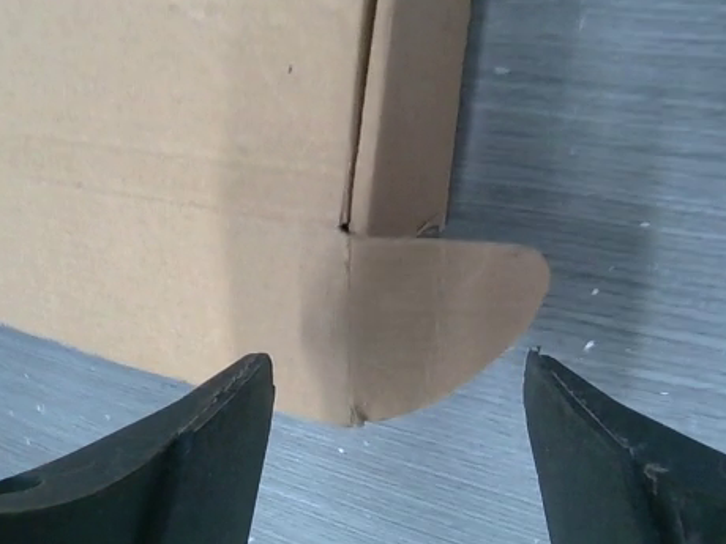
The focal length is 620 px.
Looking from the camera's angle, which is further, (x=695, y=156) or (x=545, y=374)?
(x=695, y=156)

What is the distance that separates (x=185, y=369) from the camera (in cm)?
18.8

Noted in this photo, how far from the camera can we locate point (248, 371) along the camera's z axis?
13.4 centimetres

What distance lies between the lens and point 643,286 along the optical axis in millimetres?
183

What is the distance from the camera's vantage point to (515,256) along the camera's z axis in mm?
153

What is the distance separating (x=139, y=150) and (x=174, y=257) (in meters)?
0.032

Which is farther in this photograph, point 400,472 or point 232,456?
point 400,472

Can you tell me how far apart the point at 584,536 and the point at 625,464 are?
0.026 metres

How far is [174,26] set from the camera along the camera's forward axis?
0.553 ft

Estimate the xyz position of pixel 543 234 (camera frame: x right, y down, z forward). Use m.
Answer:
(0.058, -0.012, 0.194)

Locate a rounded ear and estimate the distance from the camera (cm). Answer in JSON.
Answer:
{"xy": [450, 314], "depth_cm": 16.0}

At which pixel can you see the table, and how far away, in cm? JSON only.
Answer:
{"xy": [695, 141], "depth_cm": 17.2}

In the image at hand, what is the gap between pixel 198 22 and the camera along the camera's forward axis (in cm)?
16.5

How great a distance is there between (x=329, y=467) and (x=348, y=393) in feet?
0.301

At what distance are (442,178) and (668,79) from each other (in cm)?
7.1

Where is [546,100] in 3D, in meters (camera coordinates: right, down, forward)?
(0.057, -0.053, 0.188)

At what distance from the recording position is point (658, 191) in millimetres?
178

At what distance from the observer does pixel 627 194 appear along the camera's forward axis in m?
0.182

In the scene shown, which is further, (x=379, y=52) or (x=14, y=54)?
(x=14, y=54)
